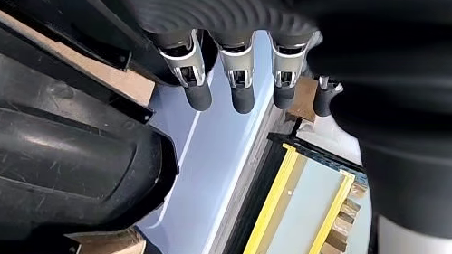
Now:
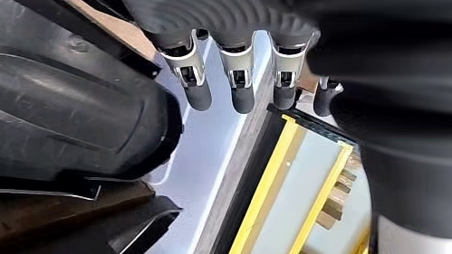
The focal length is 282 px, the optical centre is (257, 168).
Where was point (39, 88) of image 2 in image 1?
[15, 138]
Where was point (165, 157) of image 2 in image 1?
[158, 202]
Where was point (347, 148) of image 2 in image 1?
[349, 177]
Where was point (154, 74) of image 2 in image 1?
[146, 119]
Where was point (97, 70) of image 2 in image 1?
[83, 116]
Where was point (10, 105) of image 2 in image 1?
out of view
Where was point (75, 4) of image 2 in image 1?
[58, 51]
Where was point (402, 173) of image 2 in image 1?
on the gripper
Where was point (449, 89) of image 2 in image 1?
on the gripper
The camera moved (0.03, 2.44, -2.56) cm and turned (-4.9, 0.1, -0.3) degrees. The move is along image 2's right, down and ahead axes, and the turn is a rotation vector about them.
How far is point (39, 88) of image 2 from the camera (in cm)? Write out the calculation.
Match in image 1: (15, 138)
Lens distortion: small
Without the rotation = (15, 138) rotated by (4.9, -0.1, 0.3) degrees = (11, 112)
Disparity in x = 11 − 39 = -28 px
Pixels from centre = 11 − 257 = -246 px
Depth = (focal length × move right − pixels from centre × move ahead) / disparity = (282 × 0.03 − (-246) × (-2.56)) / (-28) = (8.46 − 629.76) / (-28) = -621.3 / (-28) = 22.2 cm
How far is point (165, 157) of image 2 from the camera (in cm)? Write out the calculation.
Match in image 1: (158, 202)
Lens distortion: small
Without the rotation = (158, 202) rotated by (4.9, -0.1, 0.3) degrees = (158, 177)
Disparity in y = 177 − 157 = 20 px
Pixels from centre = 177 − 168 = 9 px
Depth = (focal length × move down − pixels from centre × move ahead) / disparity = (282 × 2.44 − 9 × (-2.56)) / 20 = (688.08 − (-23.04)) / 20 = 711.12 / 20 = 35.6 cm
